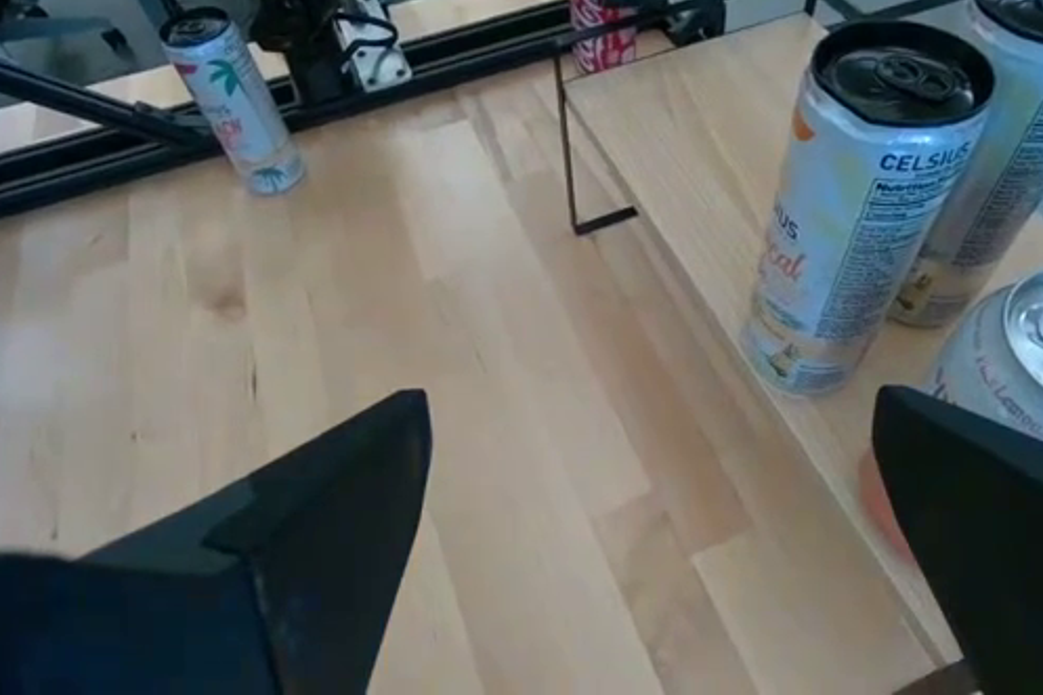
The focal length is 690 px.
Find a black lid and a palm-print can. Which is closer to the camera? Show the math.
Black lid: at (905, 74), depth ≈ 21.1 cm
Palm-print can: at (204, 45), depth ≈ 51.0 cm
Comparison: 21.1 < 51.0
Closer: black lid
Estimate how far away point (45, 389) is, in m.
0.52
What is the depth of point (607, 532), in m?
0.43
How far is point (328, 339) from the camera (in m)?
0.53
